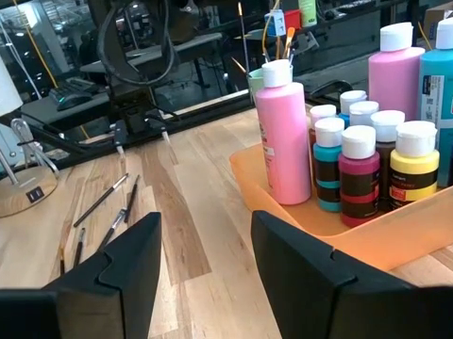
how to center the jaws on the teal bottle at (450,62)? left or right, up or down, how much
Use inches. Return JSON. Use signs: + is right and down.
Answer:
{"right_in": 8.9, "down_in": -2.0}
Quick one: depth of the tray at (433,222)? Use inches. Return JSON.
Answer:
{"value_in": 9.3}
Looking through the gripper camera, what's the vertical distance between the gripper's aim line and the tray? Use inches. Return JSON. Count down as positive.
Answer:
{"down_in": 2.6}
